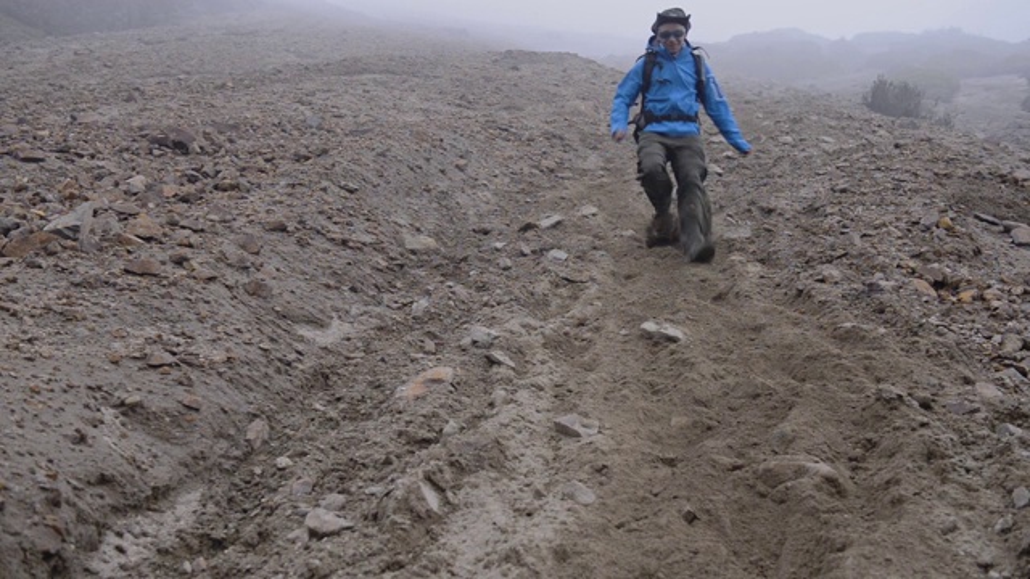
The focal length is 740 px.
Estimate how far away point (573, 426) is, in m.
3.250
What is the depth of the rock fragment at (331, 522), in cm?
267.6
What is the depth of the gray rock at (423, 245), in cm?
551.2
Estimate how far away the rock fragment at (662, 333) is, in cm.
407.0
